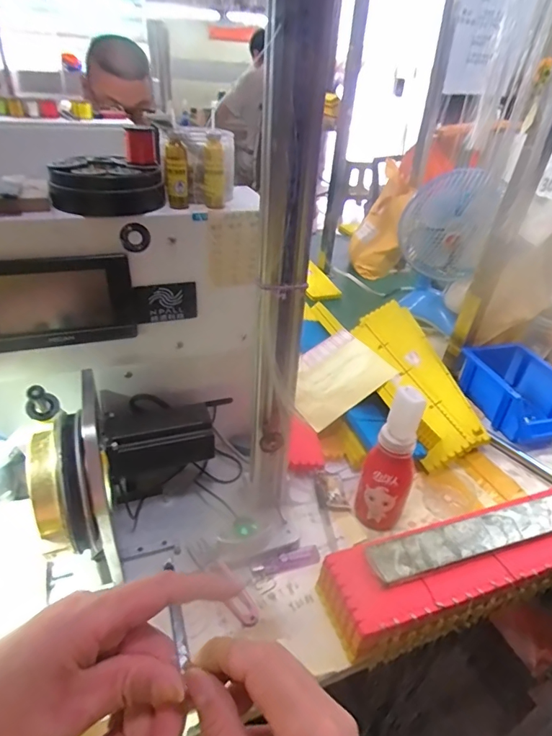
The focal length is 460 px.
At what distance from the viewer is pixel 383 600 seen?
41.5 cm

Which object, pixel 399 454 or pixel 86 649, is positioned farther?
pixel 399 454

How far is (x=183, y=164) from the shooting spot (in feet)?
1.349

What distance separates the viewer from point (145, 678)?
255mm

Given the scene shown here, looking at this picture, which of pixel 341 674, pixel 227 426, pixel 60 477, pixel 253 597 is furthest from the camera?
pixel 227 426

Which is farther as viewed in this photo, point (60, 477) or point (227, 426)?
point (227, 426)

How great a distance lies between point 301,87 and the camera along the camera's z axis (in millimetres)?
308

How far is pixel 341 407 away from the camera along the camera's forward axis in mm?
664

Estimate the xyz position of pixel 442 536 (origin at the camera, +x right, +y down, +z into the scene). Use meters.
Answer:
(0.171, 0.174, 0.468)

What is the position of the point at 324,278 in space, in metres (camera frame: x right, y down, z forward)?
(0.123, -0.226, 1.150)

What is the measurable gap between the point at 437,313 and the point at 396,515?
1.996 ft

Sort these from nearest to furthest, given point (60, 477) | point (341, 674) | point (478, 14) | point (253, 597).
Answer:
point (60, 477) < point (341, 674) < point (253, 597) < point (478, 14)

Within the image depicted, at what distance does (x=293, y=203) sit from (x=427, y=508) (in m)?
0.428

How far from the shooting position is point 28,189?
0.411 metres

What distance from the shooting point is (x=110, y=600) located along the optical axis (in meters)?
0.255

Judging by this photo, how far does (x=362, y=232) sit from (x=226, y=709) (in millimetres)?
1376

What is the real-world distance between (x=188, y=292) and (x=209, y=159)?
0.125 meters

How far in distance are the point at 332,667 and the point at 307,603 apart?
0.206 ft

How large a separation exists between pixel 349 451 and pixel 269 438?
0.228 m

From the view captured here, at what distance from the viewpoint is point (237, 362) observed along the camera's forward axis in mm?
535

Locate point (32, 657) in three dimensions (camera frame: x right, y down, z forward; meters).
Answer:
(-0.125, 0.148, 0.233)

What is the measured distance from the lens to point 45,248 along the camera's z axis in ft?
1.286
